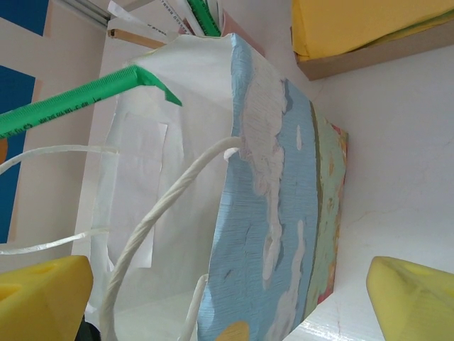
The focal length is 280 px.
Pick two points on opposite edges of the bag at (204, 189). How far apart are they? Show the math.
Physical size ~ 24.0 cm
Opposite edges: (99, 179), (339, 203)
Size in pixels = sqrt((339 - 99)**2 + (203 - 179)**2) = 241 px
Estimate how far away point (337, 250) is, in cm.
36.0
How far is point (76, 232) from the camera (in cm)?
72.7
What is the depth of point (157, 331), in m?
0.211
